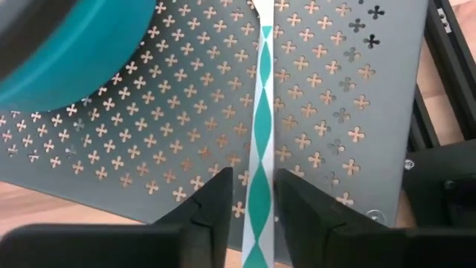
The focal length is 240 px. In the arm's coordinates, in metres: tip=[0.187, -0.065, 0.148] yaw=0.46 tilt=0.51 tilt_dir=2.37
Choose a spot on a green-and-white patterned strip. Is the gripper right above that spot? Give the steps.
Green-and-white patterned strip: pixel (260, 126)
Spot straight below the gripper: (260, 176)
Offset right in the picture ≈ 0.000 m
Offset up in the picture ≈ 0.025 m
Picture right, in the arm's axes = (cos(yaw), sin(yaw)) = (cos(0.46), sin(0.46)) = (0.896, 0.444)
Picture up, in the arm's axes = (-sin(yaw), cos(yaw)) = (-0.444, 0.896)
Move = offset right × picture right + offset up × picture up = 0.000 × (0.896, 0.444) + 0.025 × (-0.444, 0.896) = (-0.011, 0.022) m
Target = tip + move = (0.187, -0.065) + (-0.011, 0.022) = (0.176, -0.043) m
Distance to move = √((-0.011)² + 0.022²) = 0.025 m
Lined up (within 0.02 m)? 0.025 ≥ 0.02, so no
